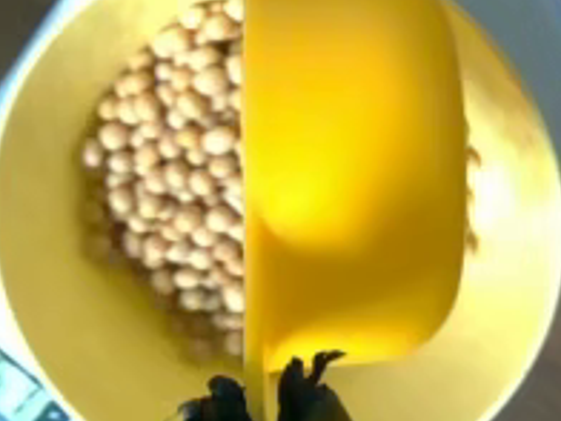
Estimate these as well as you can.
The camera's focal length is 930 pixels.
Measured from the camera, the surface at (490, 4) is 21.6 centimetres away.
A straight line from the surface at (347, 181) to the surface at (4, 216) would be 11.1 centimetres long.
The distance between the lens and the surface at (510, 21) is 21.7 centimetres.
